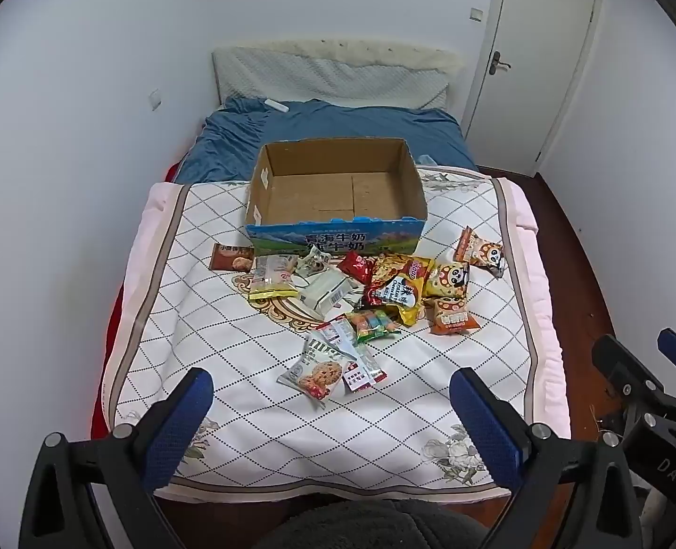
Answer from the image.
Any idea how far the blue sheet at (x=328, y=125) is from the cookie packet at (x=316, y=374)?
My estimate is 143.5 cm.
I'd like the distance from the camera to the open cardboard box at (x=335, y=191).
It's about 67.4 cm away.
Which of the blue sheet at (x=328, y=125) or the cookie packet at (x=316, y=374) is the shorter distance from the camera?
The cookie packet, it seems.
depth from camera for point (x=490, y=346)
Somewhere near 44.8 cm.
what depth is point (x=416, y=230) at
About 53.1 cm.
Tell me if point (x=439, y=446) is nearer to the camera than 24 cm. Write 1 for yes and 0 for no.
0
